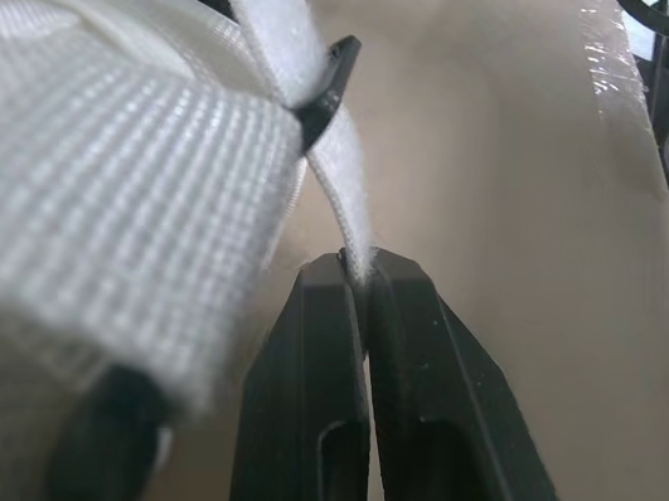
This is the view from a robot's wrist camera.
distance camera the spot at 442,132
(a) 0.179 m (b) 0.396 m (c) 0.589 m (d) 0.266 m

(a)

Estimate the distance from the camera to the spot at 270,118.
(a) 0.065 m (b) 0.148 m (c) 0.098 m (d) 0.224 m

(a)

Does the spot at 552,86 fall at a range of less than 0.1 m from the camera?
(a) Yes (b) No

(b)

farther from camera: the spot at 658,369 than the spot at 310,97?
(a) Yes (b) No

(a)

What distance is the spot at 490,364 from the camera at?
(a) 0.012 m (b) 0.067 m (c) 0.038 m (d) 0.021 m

(b)

